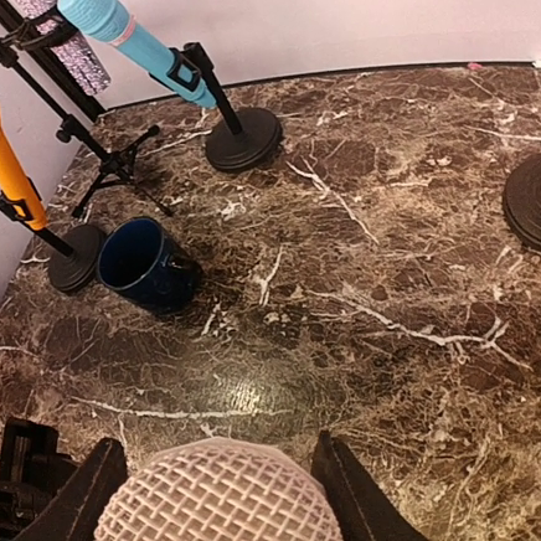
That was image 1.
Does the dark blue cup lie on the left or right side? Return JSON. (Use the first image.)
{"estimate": "left"}
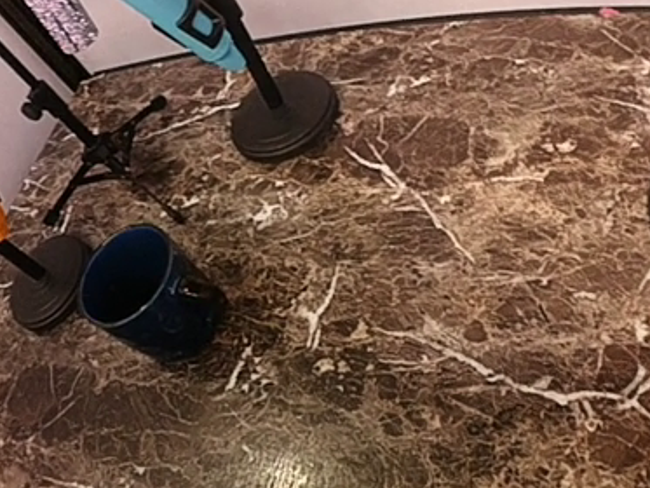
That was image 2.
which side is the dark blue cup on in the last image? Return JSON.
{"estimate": "left"}
